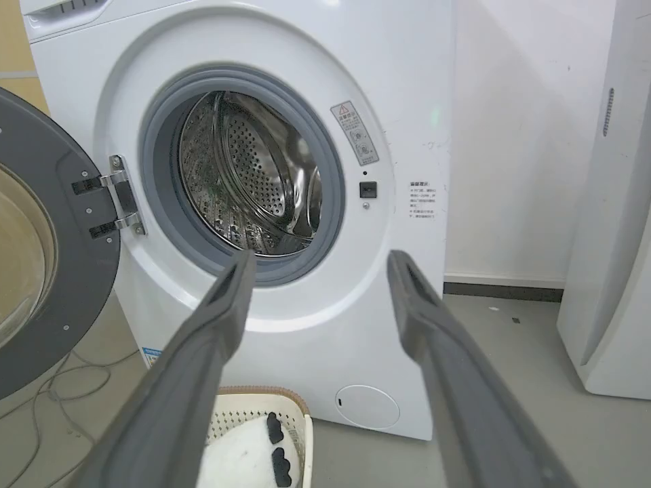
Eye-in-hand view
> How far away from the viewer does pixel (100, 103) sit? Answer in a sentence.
In this image, the depth of pixel (100, 103) is roughly 48.0 cm.
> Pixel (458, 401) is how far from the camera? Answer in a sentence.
Relative to the camera, pixel (458, 401) sits at a depth of 6.6 cm.
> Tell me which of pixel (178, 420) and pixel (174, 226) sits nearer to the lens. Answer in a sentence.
Of pixel (178, 420) and pixel (174, 226), the camera is closer to pixel (178, 420).
